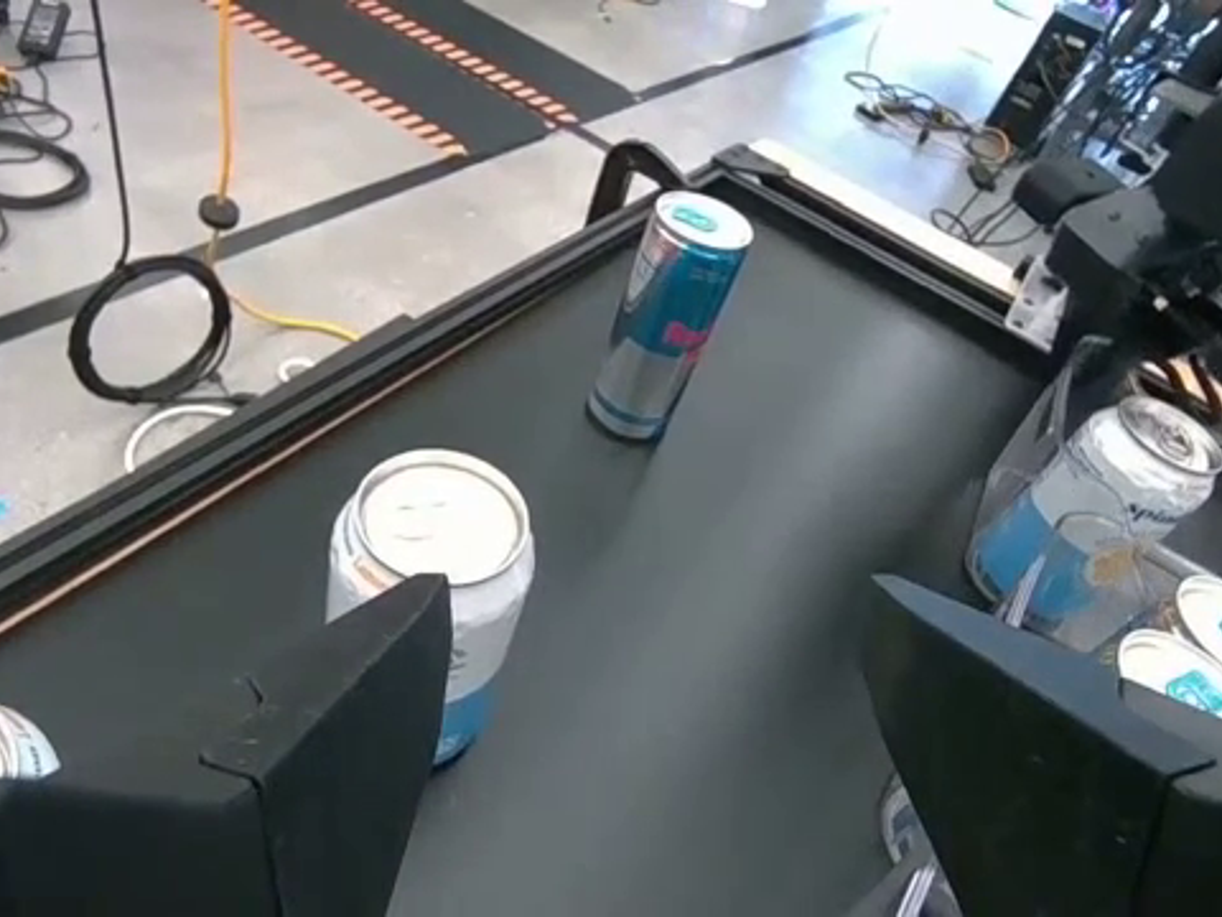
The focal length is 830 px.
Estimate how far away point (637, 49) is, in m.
3.54
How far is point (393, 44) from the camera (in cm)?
294.9
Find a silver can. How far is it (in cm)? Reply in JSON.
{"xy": [436, 513], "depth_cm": 26.1}
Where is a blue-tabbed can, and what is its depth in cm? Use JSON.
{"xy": [696, 238], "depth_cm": 41.1}
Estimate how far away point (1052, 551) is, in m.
0.43
